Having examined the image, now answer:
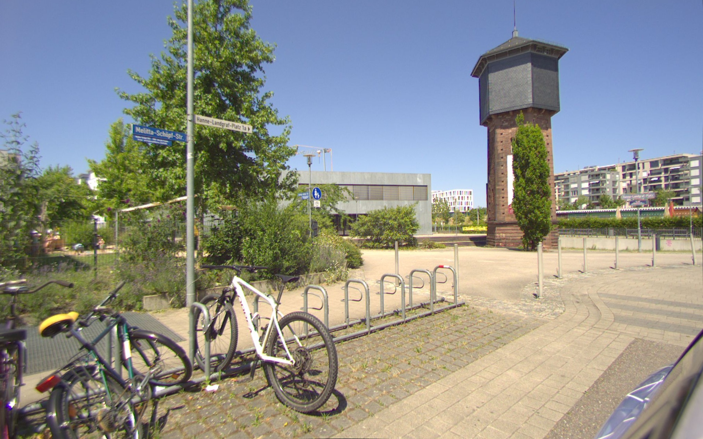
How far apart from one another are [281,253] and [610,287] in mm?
7107

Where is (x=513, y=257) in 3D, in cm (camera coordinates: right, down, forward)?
(656, 159, 1428)

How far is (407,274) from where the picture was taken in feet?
32.1

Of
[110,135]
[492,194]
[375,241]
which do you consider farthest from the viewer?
[492,194]

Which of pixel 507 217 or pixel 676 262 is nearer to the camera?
pixel 676 262

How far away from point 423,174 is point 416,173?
1.00 metres

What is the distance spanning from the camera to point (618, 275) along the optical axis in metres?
9.54

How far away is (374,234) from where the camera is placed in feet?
75.3

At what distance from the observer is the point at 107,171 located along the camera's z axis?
83.8 feet

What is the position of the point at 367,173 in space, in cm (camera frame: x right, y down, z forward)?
(281, -537, 4840)

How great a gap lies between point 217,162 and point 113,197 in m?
19.6

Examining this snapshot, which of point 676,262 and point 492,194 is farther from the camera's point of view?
point 492,194

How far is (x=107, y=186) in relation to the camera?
83.9ft

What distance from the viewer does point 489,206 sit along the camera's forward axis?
36.0m

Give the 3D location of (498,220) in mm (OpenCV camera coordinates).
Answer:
(13716, 461, 32872)

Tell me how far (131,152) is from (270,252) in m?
5.30

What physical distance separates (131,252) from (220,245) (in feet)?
5.75

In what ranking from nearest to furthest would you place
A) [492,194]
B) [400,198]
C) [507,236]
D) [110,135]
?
[110,135] < [507,236] < [492,194] < [400,198]

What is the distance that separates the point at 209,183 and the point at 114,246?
3011 mm

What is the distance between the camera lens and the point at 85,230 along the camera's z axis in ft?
63.4

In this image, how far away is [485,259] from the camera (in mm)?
13447

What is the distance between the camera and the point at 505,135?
108ft
